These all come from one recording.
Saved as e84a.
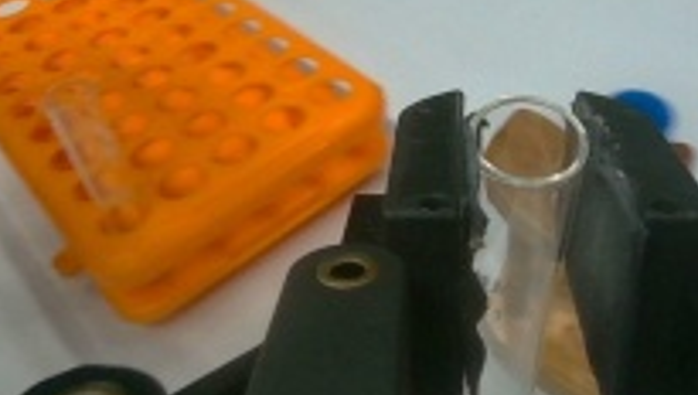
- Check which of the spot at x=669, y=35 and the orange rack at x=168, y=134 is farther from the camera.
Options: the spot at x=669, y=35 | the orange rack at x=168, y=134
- the spot at x=669, y=35
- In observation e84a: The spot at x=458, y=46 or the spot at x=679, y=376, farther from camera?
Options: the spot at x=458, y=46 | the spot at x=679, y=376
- the spot at x=458, y=46
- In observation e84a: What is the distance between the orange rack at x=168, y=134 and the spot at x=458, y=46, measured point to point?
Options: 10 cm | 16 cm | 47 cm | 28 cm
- 16 cm
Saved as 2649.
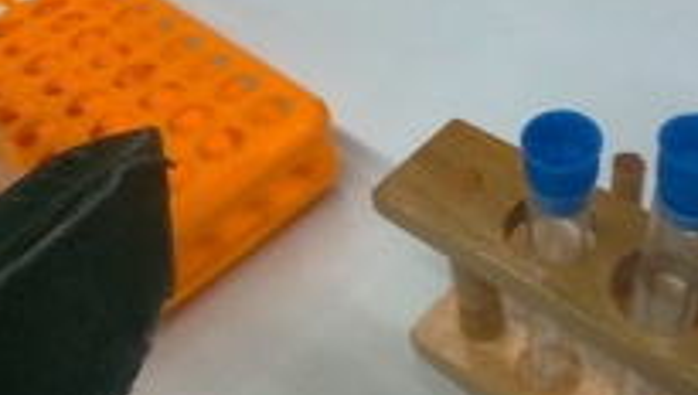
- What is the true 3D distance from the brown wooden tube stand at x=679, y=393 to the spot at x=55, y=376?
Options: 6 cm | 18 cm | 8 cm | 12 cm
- 12 cm
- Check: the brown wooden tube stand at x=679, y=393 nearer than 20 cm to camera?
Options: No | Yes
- Yes
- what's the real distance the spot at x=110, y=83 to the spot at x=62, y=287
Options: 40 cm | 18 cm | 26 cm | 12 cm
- 26 cm
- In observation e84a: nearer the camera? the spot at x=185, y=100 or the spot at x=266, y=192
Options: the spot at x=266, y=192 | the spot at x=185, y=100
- the spot at x=266, y=192
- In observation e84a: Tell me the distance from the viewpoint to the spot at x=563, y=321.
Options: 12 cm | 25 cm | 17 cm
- 25 cm
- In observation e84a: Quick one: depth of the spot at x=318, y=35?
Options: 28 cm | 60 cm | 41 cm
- 41 cm
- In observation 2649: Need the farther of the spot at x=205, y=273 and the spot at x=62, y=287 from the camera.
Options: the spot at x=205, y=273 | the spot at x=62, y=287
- the spot at x=205, y=273
